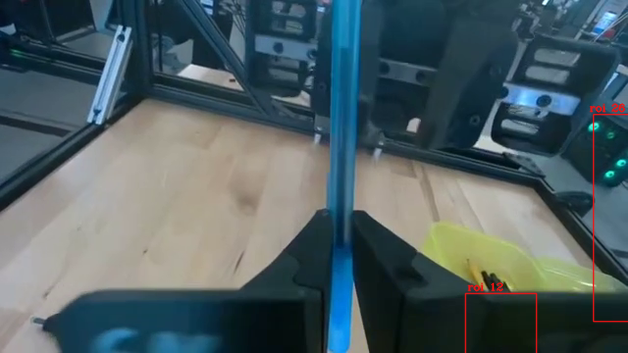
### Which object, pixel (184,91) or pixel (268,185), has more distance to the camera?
Pixel (184,91).

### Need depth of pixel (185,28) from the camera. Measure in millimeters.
About 517 millimeters.

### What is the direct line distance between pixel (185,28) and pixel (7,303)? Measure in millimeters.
About 443 millimeters.

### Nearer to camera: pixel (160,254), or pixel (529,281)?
Pixel (160,254).

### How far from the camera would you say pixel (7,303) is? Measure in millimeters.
About 234 millimeters.

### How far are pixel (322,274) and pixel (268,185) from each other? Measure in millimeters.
About 359 millimeters.

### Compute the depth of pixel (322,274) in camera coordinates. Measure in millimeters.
About 64 millimeters.

